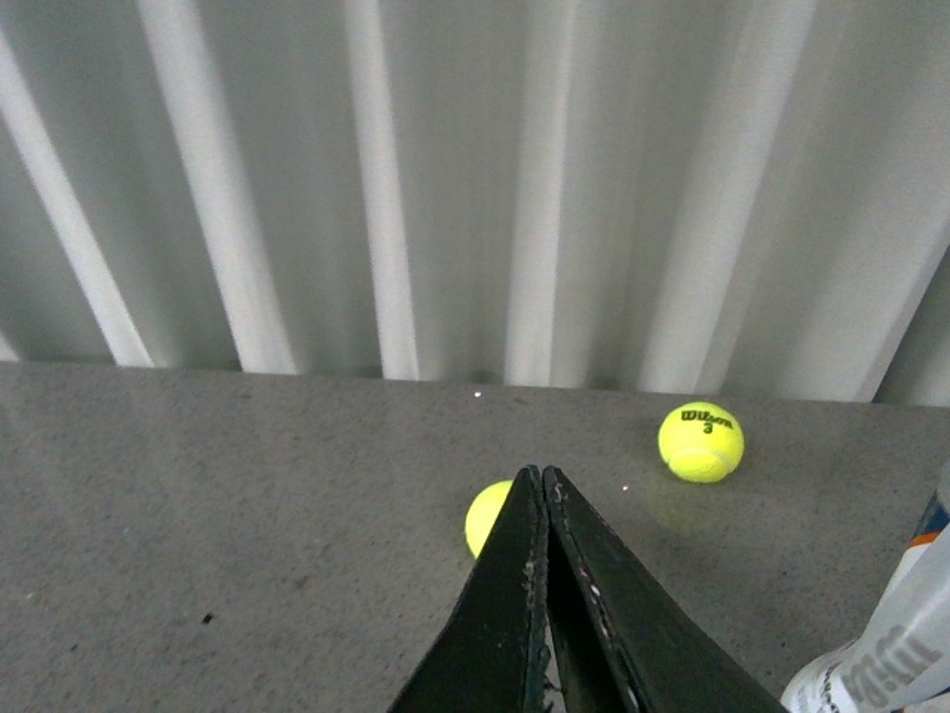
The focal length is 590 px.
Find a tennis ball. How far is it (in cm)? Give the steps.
Pixel: (701, 437)
Edge pixels: (659, 442), (742, 442)
Span in pixels = 742 - 659 = 83 px
True span ~ 6.7 cm
Depth = focal length * true span / span in pixels = 590 * 6.7 / 83 = 47.6 cm
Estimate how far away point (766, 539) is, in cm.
47.0
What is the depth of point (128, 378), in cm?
63.0
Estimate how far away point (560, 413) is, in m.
0.598
